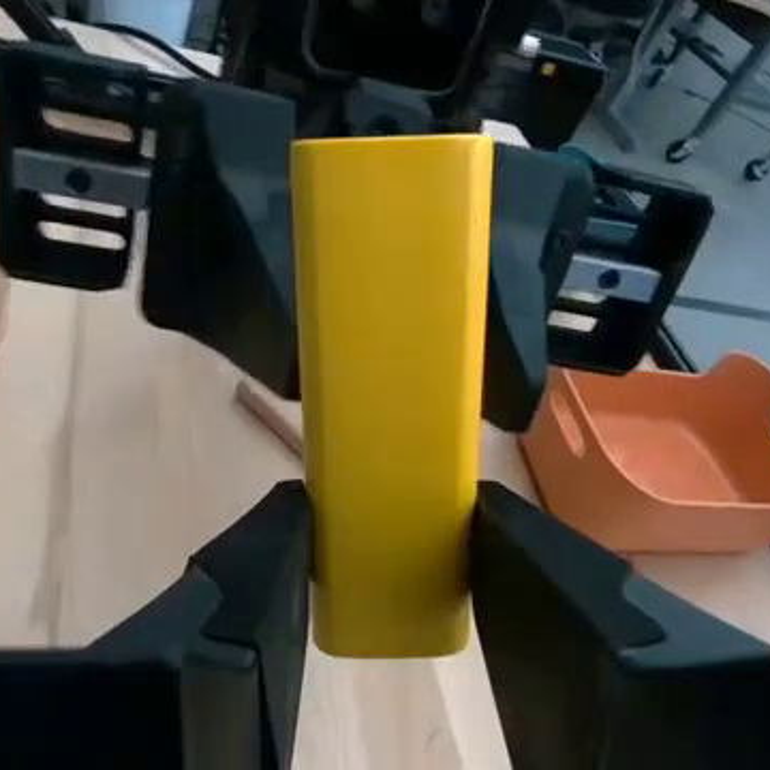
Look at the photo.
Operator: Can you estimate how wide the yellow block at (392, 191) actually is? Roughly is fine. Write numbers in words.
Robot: two centimetres
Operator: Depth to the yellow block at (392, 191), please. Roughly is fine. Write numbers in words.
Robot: eight centimetres
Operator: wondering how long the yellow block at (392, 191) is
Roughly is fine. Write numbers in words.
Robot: seven centimetres
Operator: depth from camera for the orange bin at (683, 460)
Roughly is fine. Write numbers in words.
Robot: fifty-three centimetres
